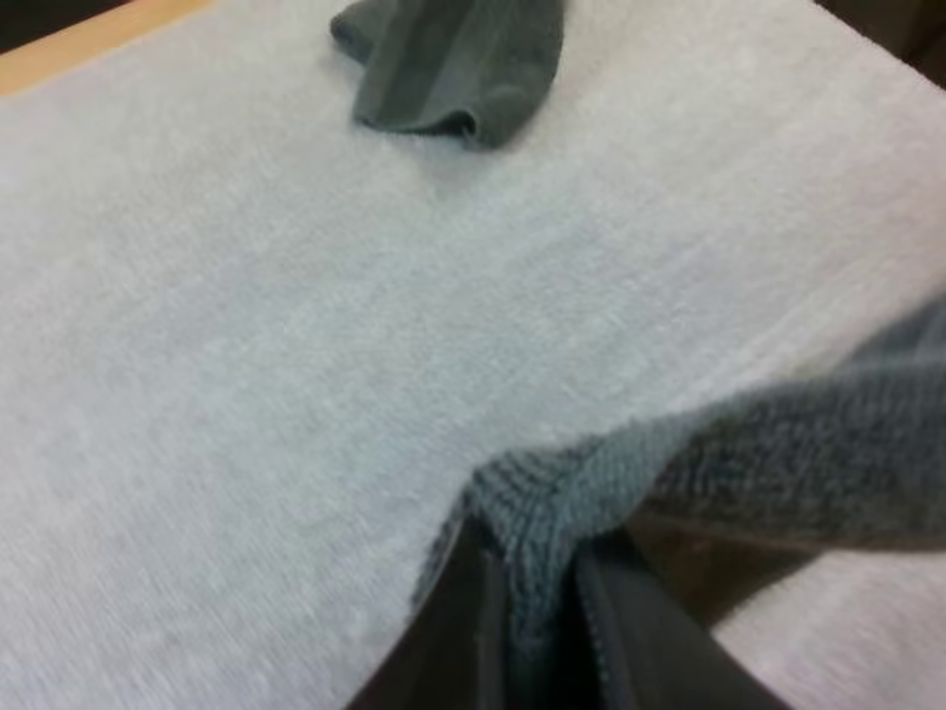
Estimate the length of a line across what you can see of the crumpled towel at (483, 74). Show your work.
Actual size ≈ 11.8 cm
Edges: (362, 74), (555, 74)
Size in the image = 555 - 362 = 193 px
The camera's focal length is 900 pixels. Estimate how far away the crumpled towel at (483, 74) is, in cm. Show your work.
Depth = focal length · actual size / size in the image = 900 · 11.8 / 193 = 55.0 cm
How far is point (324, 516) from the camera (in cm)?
40.9
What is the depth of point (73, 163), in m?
0.510
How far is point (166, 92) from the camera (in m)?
0.542
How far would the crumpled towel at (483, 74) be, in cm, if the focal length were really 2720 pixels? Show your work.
Depth = focal length · actual size / size in the image = 2720 · 11.8 / 193 = 166.3 cm
